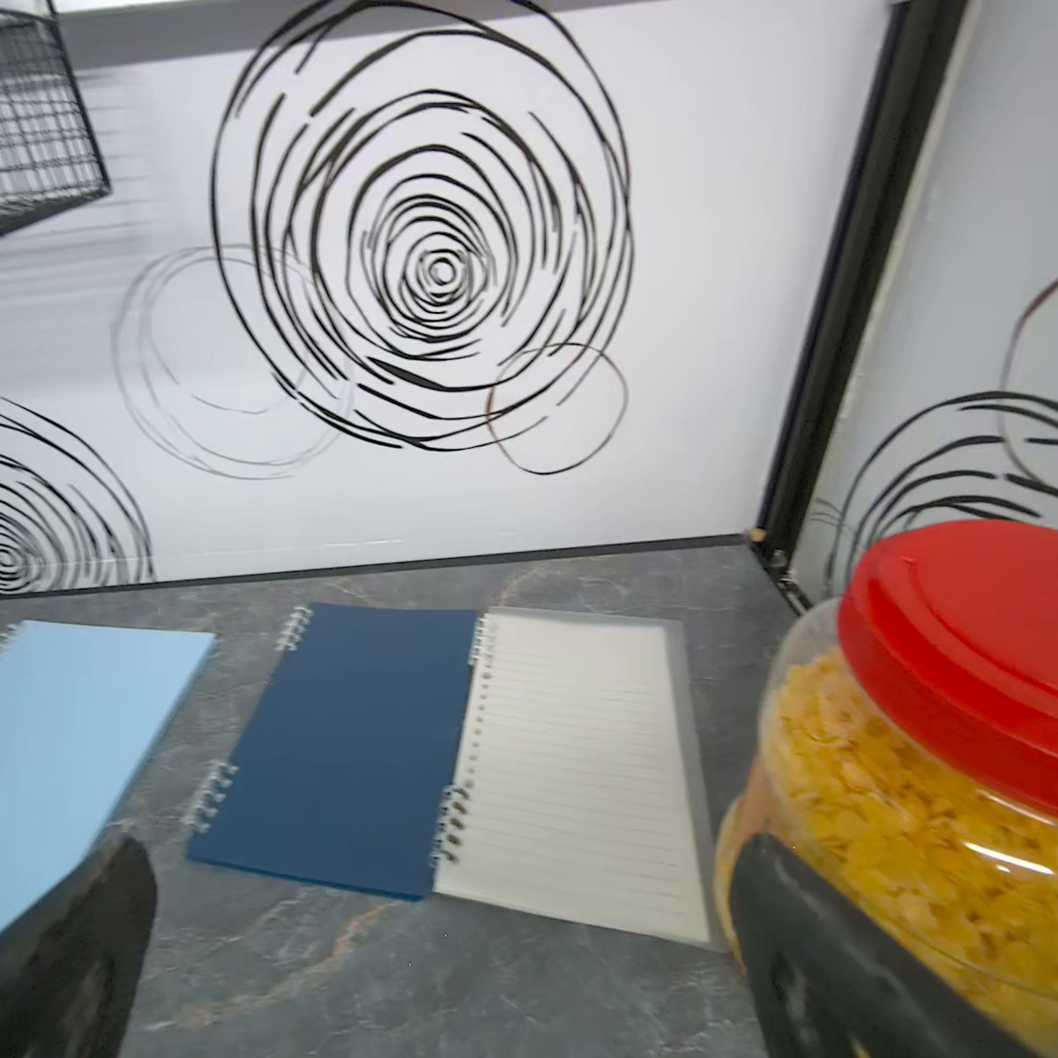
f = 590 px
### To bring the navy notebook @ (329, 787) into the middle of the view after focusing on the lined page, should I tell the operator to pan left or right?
left

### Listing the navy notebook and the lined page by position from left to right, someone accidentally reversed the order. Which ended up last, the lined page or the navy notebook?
the navy notebook

